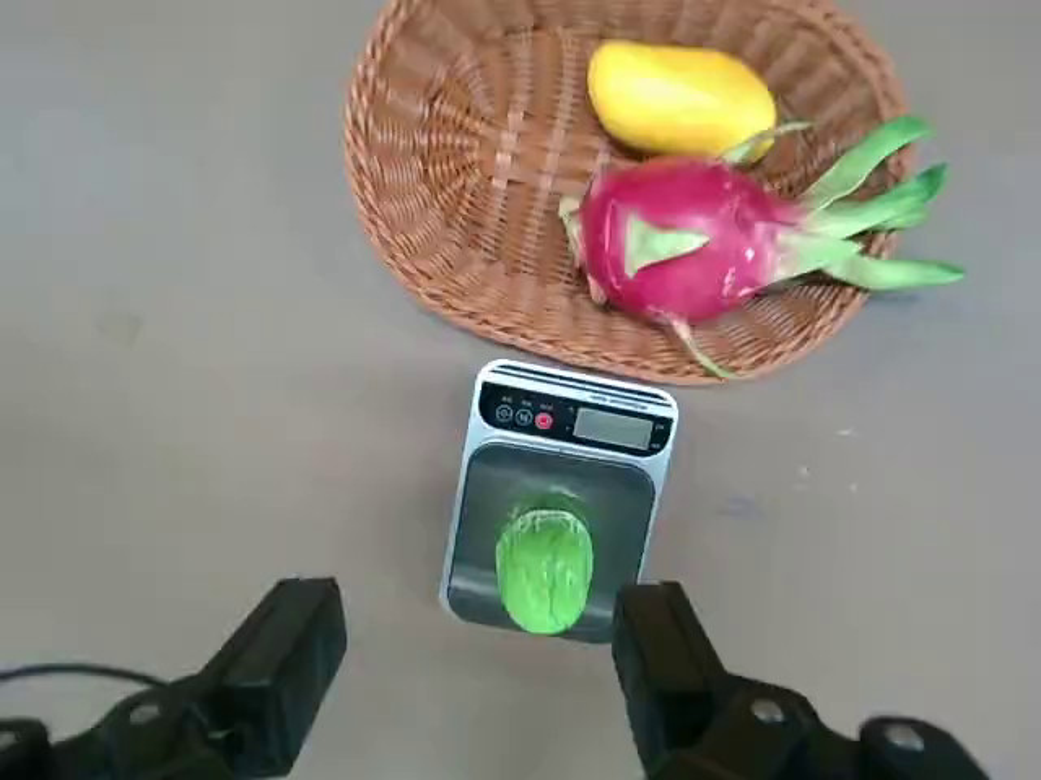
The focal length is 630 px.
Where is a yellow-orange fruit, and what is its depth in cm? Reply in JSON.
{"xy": [675, 98], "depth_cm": 37.1}
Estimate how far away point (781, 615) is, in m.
0.498
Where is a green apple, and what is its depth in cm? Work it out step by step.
Pixel: (544, 567)
Endpoints: (544, 511), (544, 634)
Size in the image = 634 − 511 = 123 px
Real size ≈ 7.9 cm
Distance = focal length × real size / size in the image = 630 × 7.9 / 123 = 40.5 cm
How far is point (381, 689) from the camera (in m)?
0.523
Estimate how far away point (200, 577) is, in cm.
51.1
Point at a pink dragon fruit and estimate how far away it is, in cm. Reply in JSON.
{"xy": [683, 244], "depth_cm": 32.2}
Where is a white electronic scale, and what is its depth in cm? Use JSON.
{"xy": [561, 431], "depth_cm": 45.8}
